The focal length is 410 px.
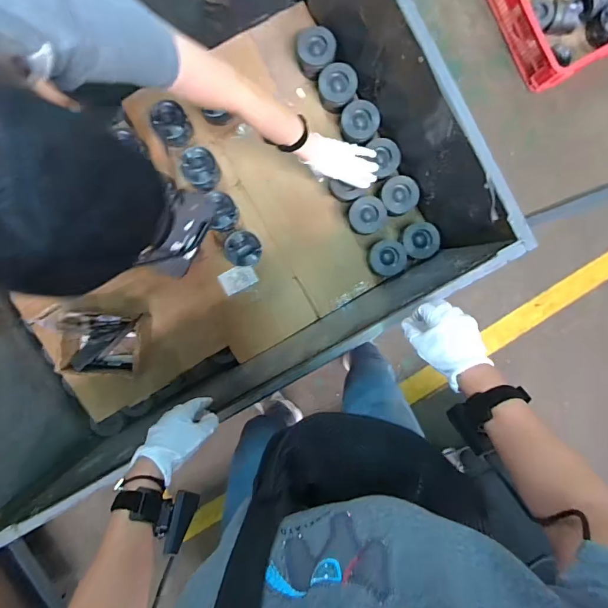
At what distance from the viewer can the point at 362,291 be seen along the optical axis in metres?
1.082

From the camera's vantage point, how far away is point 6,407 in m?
0.924

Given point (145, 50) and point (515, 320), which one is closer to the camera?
point (145, 50)

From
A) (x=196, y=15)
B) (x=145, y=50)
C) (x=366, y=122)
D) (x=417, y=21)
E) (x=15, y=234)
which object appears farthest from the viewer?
(x=196, y=15)

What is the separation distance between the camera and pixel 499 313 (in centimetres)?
138.4

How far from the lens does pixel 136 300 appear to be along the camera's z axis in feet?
3.496

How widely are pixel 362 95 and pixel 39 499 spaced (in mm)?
1140

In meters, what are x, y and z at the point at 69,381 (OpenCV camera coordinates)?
(-0.598, 0.197, 1.049)

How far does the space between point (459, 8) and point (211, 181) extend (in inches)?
38.04

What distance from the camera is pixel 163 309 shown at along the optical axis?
1.079 metres

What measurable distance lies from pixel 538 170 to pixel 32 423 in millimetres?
1667

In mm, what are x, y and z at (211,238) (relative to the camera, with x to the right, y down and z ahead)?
(-234, -166, 1040)

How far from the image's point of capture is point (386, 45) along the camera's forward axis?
772 mm

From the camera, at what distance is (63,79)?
446 millimetres

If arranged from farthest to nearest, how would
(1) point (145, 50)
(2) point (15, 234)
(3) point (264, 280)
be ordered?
(3) point (264, 280) → (1) point (145, 50) → (2) point (15, 234)

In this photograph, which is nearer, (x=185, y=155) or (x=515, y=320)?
(x=185, y=155)

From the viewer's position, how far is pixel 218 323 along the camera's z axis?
1090 millimetres

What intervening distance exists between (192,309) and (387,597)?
36.52 inches

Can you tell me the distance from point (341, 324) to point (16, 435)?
766 millimetres

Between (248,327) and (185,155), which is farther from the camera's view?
(248,327)

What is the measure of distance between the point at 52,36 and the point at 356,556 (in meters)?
0.528

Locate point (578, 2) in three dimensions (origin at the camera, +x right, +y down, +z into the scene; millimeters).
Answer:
(769, -843, 1153)

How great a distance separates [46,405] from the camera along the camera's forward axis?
102.7 centimetres
